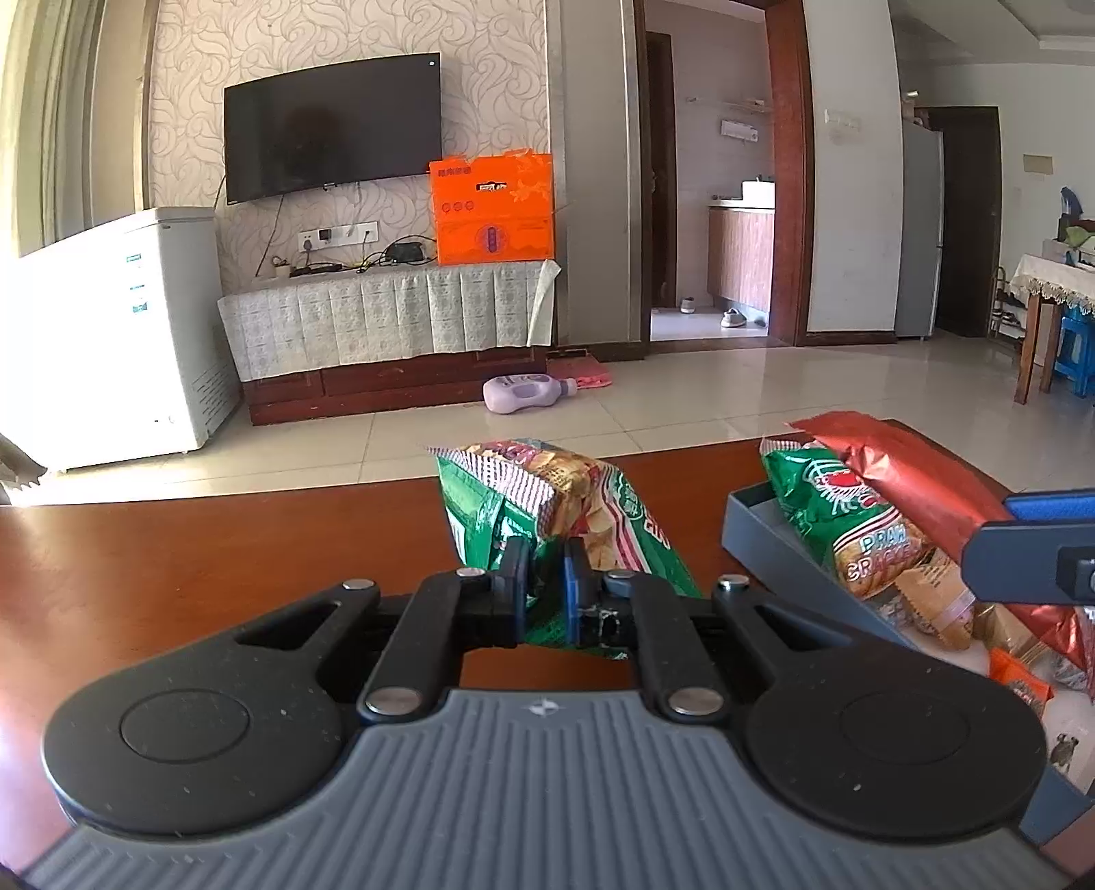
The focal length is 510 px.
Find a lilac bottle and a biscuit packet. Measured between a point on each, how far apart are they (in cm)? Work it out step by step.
Lilac bottle: at (511, 393), depth ≈ 172.7 cm
Biscuit packet: at (853, 532), depth ≈ 25.0 cm
Offset in the image plane ≈ 33.5 cm
Depth offset = 172.7 - 25.0 = 147.7 cm
Total distance = √(offset in the image plane² + depth offset²) = √(33.5² + 147.7²) = 151.5 cm
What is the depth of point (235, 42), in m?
1.445
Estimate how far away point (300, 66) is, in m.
1.585
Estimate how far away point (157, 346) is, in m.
1.329
